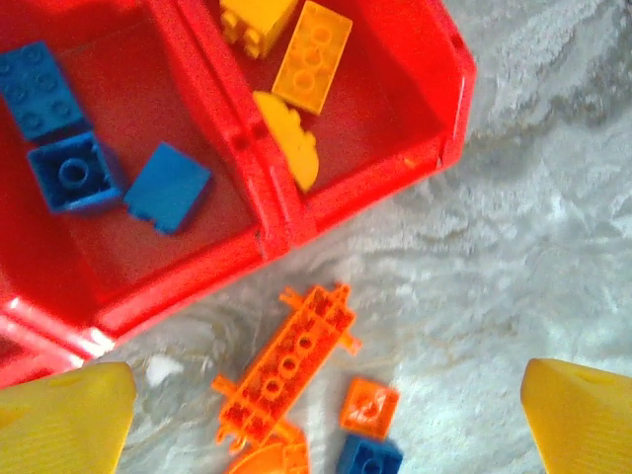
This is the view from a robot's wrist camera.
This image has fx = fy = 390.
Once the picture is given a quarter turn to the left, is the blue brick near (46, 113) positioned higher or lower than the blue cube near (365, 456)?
lower
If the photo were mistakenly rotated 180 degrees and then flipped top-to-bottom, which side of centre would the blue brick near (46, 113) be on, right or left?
right
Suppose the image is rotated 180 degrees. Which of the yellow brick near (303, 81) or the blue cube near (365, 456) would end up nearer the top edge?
the blue cube
